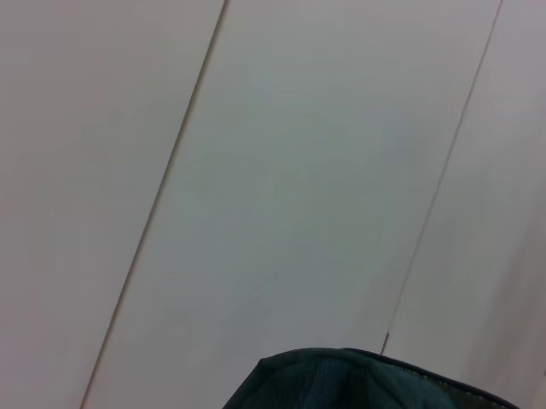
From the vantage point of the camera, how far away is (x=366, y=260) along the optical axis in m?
0.558

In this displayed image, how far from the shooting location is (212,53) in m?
0.365

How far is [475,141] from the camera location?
0.669 m

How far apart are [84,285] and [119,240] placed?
3.5cm

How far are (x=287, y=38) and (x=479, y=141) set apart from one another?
1.231 ft

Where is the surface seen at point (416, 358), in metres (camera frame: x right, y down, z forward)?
(0.198, 0.202, 0.695)

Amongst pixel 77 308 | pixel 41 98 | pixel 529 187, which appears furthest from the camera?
pixel 529 187

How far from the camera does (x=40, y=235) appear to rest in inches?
12.24

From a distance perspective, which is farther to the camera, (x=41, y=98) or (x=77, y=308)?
(x=77, y=308)

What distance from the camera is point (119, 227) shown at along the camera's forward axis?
0.344 metres

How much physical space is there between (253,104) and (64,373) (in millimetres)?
232

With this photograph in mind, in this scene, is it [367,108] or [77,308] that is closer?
[77,308]

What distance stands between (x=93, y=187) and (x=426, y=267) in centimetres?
45.9

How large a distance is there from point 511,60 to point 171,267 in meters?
0.546

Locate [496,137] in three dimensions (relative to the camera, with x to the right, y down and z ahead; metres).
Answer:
(0.309, -0.094, 0.707)

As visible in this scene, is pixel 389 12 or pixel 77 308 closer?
pixel 77 308

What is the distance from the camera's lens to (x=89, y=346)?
0.350m

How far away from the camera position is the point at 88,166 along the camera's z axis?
0.321 m

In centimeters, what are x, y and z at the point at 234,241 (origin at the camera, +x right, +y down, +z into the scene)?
(-2.7, 2.8, 41.9)

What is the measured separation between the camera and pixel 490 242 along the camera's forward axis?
77.1 cm

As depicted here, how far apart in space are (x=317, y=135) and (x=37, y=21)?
24.7 cm

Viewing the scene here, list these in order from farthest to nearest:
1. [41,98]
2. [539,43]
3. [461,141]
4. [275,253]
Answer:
[539,43] > [461,141] > [275,253] > [41,98]

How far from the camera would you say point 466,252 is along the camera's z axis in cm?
72.3
